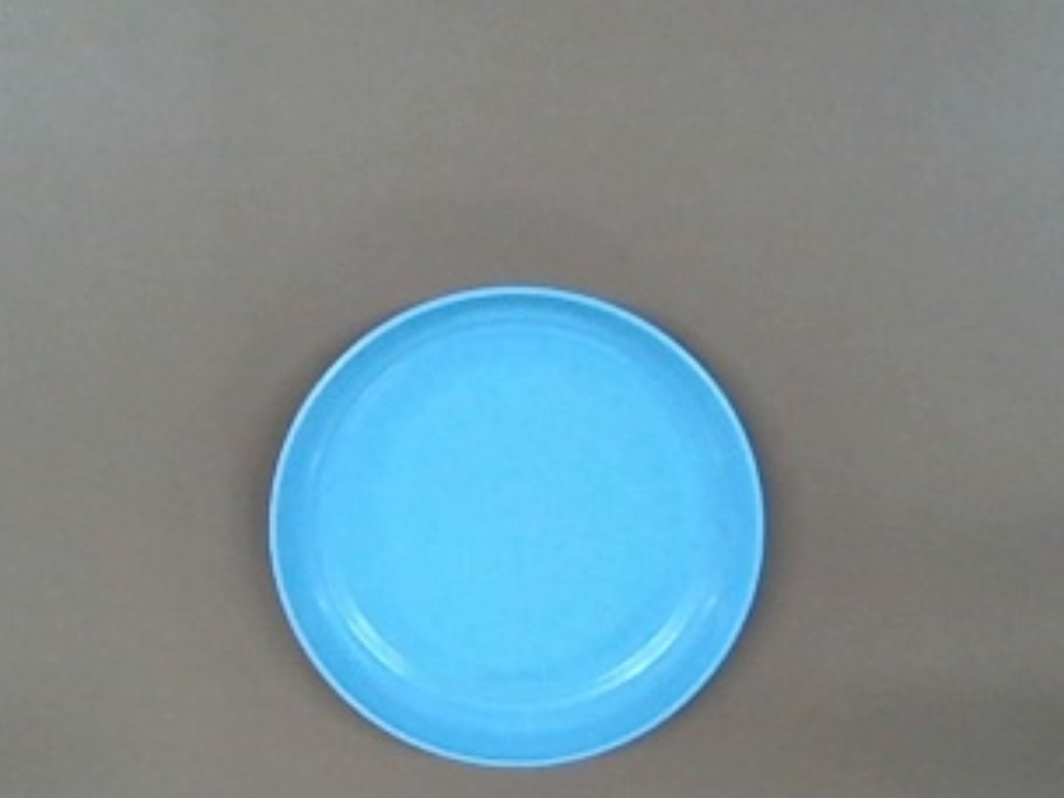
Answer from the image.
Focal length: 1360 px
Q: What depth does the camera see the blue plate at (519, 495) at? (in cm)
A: 56.1 centimeters
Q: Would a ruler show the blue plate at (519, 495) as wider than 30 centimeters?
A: no
